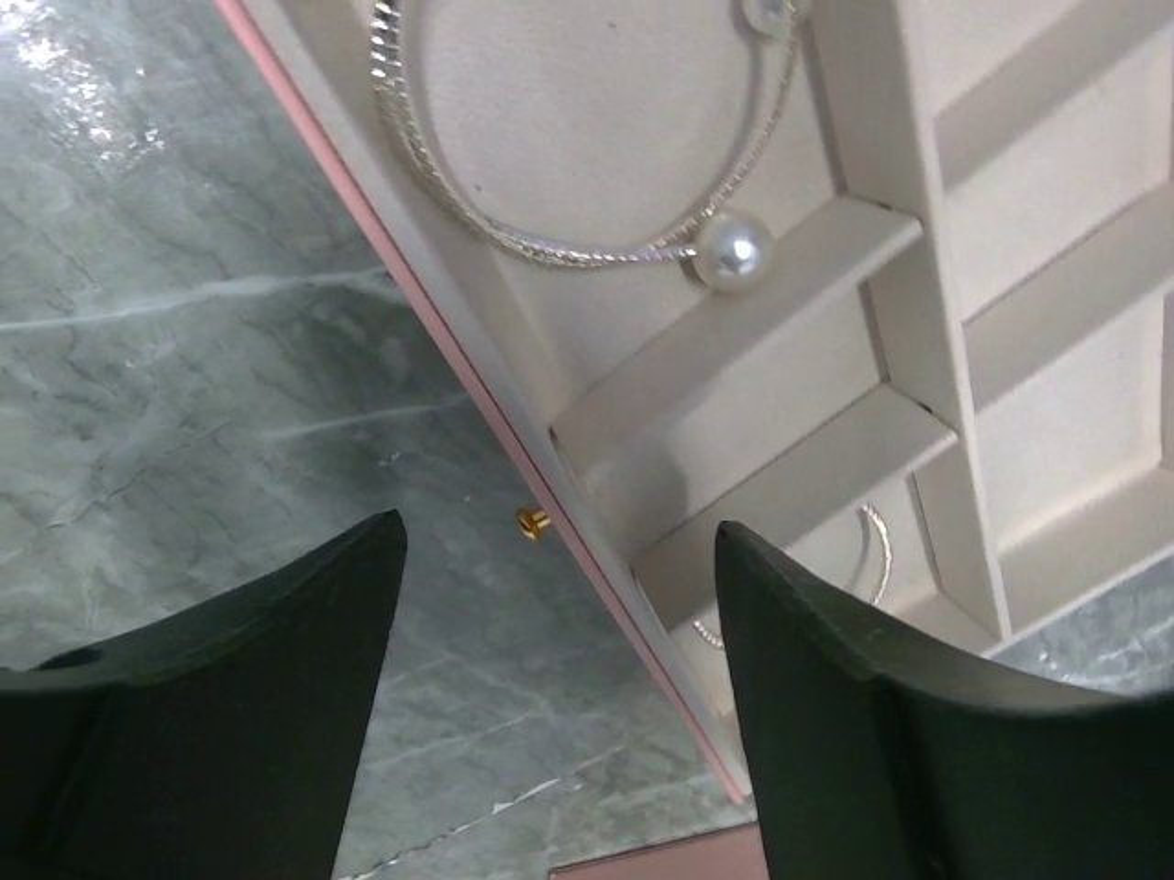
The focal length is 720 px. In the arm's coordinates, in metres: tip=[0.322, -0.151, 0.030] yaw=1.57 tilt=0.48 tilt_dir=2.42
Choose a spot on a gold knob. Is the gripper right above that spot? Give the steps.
Gold knob: pixel (527, 523)
Where the gripper would land: (555, 529)
Offset right in the picture ≈ -0.005 m
Offset up in the picture ≈ 0.001 m
Picture right, in the arm's axes = (cos(yaw), sin(yaw)) = (cos(1.57), sin(1.57)) = (0.001, 1.000)
Picture up, in the arm's axes = (-sin(yaw), cos(yaw)) = (-1.000, 0.001)
Move = offset right × picture right + offset up × picture up = -0.005 × (0.001, 1.000) + 0.001 × (-1.000, 0.001) = (-0.001, -0.005) m
Target = tip + move = (0.322, -0.151) + (-0.001, -0.005) = (0.321, -0.156) m
Distance to move = √((-0.001)² + (-0.005)²) = 0.005 m
Lined up (within 0.02 m)? 0.005 < 0.02, so yes
